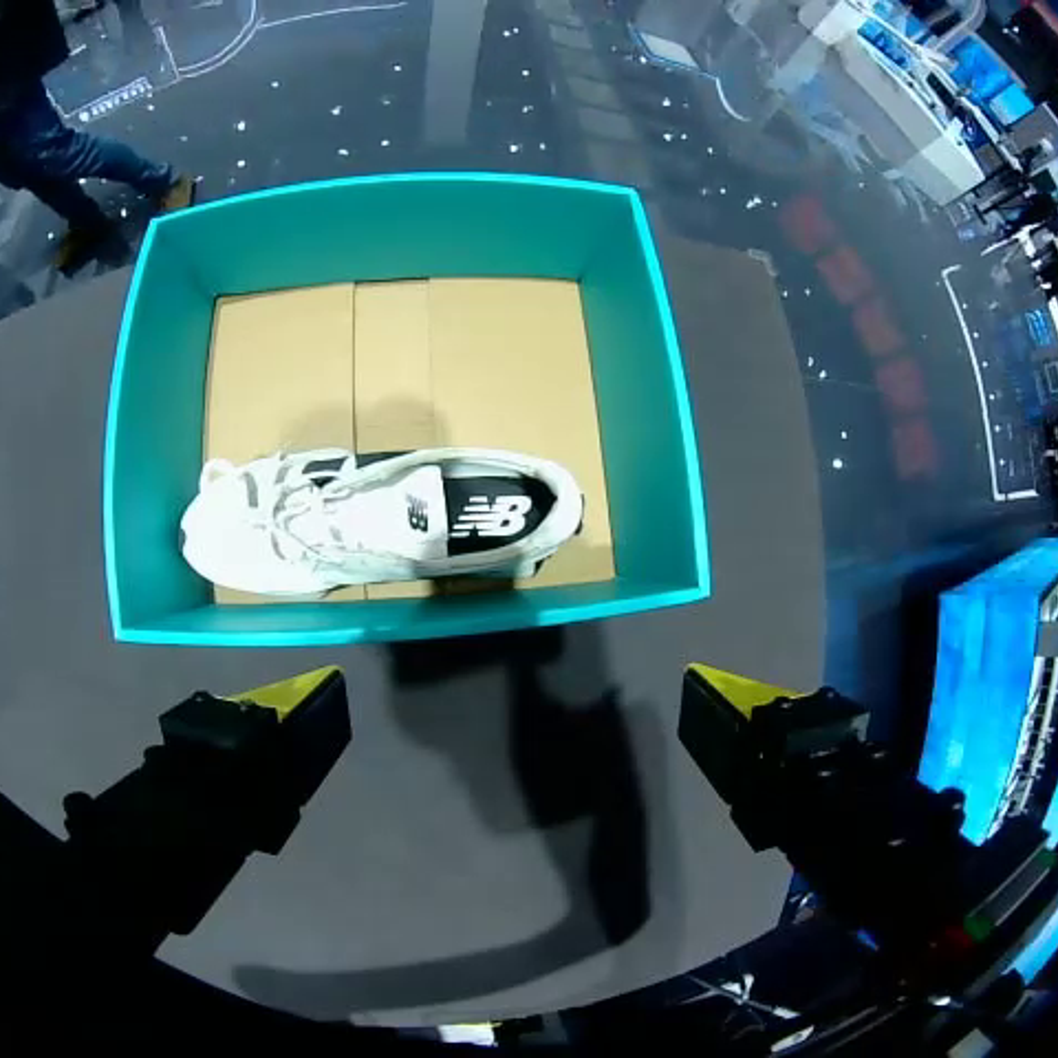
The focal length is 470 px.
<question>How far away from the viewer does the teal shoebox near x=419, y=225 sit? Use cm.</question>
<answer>31.0 cm.</answer>
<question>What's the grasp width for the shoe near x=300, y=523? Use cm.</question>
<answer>7.5 cm.</answer>
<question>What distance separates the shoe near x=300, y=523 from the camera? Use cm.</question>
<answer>27.1 cm.</answer>
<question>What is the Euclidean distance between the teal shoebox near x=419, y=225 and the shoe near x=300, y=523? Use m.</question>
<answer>0.239 m.</answer>
